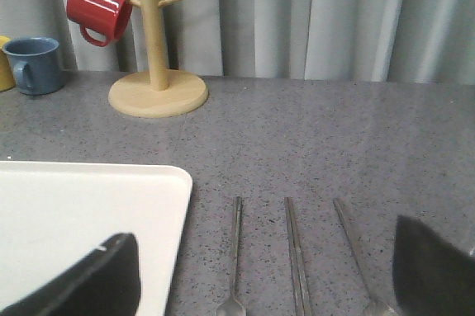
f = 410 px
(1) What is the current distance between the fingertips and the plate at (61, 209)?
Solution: 369 millimeters
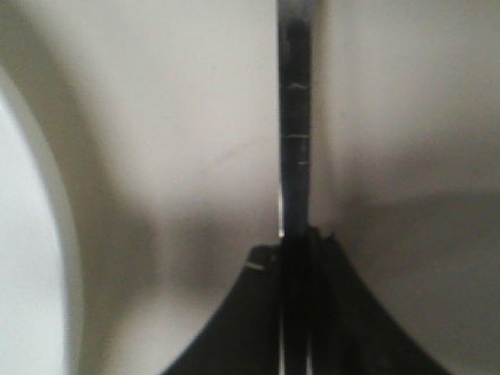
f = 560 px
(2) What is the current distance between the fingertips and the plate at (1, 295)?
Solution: 79 millimeters
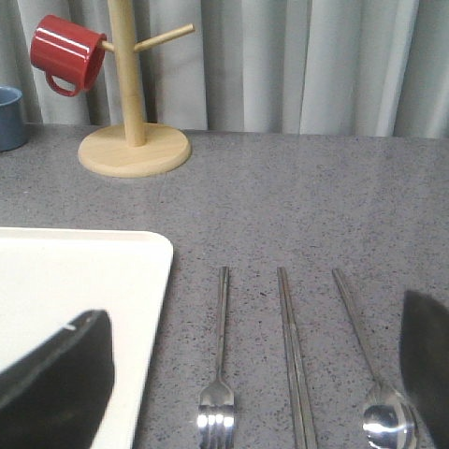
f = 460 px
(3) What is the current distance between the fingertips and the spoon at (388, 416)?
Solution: 253 millimeters
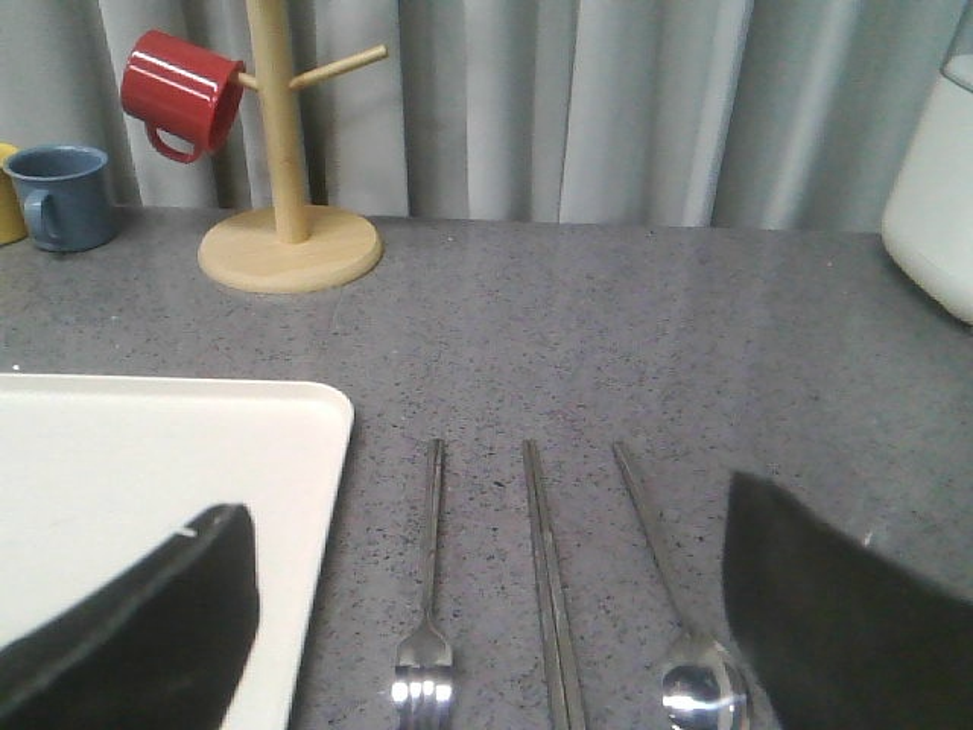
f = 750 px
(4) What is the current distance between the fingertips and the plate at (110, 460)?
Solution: 372 millimeters
